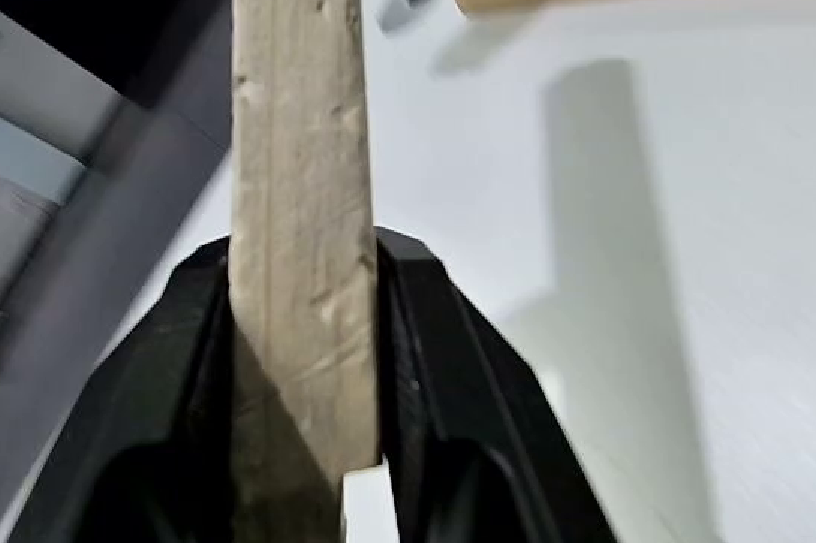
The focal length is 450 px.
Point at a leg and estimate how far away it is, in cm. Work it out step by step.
Location: (297, 199)
Edges: (232, 214), (372, 212)
Span in the image = √((372 − 232)² + (214 − 212)²) = 140 px
Physical span ≈ 2.1 cm
Distance from the camera = focal length × physical span / span in the image = 450 × 2.1 / 140 = 6.8 cm
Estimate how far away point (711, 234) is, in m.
0.163
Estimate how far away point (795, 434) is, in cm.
12.3
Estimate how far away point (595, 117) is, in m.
0.222
